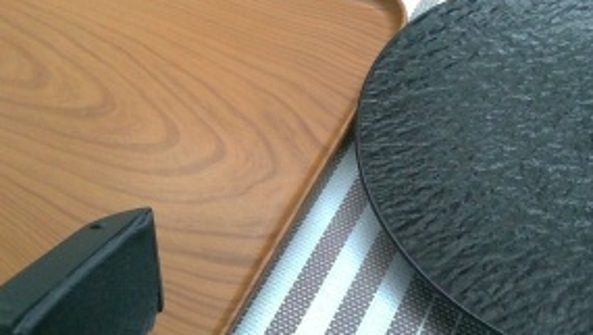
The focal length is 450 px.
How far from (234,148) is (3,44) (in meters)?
0.168

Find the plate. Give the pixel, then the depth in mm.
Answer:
(575,165), 200 mm

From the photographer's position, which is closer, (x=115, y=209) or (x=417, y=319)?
(x=417, y=319)

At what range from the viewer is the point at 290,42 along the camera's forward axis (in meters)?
0.273

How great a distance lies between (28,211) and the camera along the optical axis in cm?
23.1

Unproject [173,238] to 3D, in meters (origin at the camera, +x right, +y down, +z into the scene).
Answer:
(-0.056, 0.033, 0.215)

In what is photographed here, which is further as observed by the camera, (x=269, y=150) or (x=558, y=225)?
(x=269, y=150)

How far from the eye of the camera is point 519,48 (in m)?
0.236

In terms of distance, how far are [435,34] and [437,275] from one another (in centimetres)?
13.6

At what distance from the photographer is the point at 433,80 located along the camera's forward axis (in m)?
0.230

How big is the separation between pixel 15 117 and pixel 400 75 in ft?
0.686

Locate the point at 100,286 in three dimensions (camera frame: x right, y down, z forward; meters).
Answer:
(-0.030, 0.018, 0.072)

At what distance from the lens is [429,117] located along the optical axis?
0.218 meters

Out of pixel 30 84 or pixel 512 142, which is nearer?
pixel 512 142

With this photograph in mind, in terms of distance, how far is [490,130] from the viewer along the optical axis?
0.702 ft

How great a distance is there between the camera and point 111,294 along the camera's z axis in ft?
0.245

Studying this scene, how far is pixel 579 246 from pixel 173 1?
0.271 meters

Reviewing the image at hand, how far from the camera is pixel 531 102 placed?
220 millimetres
